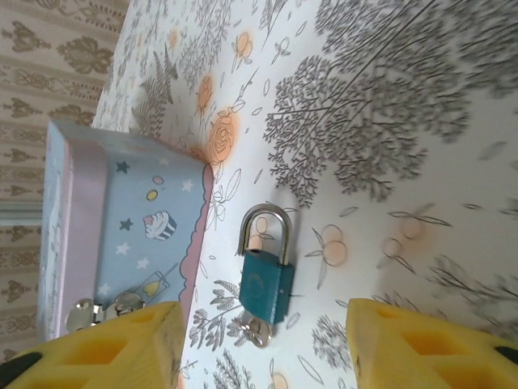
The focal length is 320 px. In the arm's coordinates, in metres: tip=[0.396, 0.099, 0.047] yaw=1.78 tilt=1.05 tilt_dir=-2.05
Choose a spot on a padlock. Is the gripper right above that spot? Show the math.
Padlock: at (267, 284)
Spot straight below the gripper: (338, 300)
Gap right in the picture ≈ -0.029 m
Gap up in the picture ≈ 0.004 m
Picture right, in the arm's axes = (cos(yaw), sin(yaw)) = (cos(1.78), sin(1.78)) = (-0.208, 0.978)
Picture up, in the arm's axes = (-sin(yaw), cos(yaw)) = (-0.978, -0.208)
Move = gap right × picture right + gap up × picture up = -0.029 × (-0.208, 0.978) + 0.004 × (-0.978, -0.208) = (0.002, -0.029) m
New position = tip + move = (0.396, 0.099) + (0.002, -0.029) = (0.398, 0.070) m
Length of the move = √(0.002² + (-0.029)²) = 0.029 m
Lined up (within 0.02 m)? 0.029 ≥ 0.02, so no
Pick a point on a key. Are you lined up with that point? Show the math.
Key: at (256, 331)
Spot straight below the gripper: (338, 300)
Gap right in the picture ≈ -0.040 m
Gap up in the picture ≈ -0.017 m
Picture right, in the arm's axes = (cos(yaw), sin(yaw)) = (cos(1.78), sin(1.78)) = (-0.208, 0.978)
Picture up, in the arm's axes = (-sin(yaw), cos(yaw)) = (-0.978, -0.208)
Move = gap right × picture right + gap up × picture up = -0.040 × (-0.208, 0.978) + (-0.017) × (-0.978, -0.208) = (0.025, -0.036) m
New position = tip + move = (0.396, 0.099) + (0.025, -0.036) = (0.421, 0.063) m
Length of the move = √(0.025² + (-0.036)²) = 0.044 m
Lined up (within 0.02 m)? 0.044 ≥ 0.02, so no
